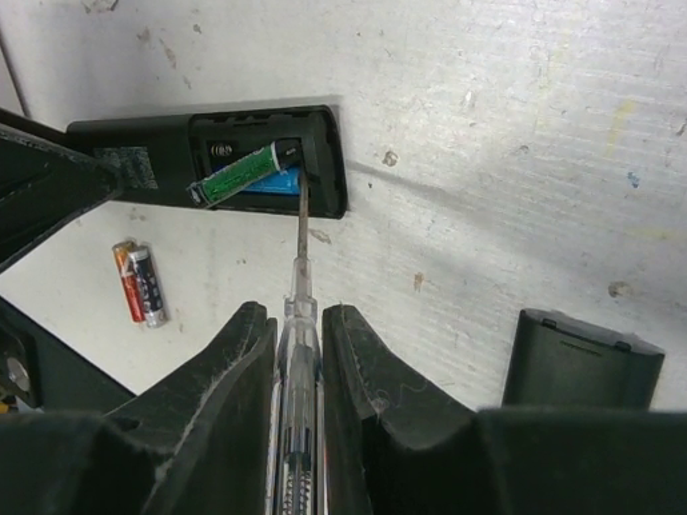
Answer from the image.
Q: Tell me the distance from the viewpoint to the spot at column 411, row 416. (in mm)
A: roughly 76mm
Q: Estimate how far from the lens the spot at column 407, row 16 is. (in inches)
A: roughly 6.7in
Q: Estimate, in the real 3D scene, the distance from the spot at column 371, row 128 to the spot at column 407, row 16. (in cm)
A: roughly 3.7cm
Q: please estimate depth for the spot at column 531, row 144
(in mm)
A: roughly 163mm
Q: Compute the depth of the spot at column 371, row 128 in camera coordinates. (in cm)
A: roughly 19.0cm
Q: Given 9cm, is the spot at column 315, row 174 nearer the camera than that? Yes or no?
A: no
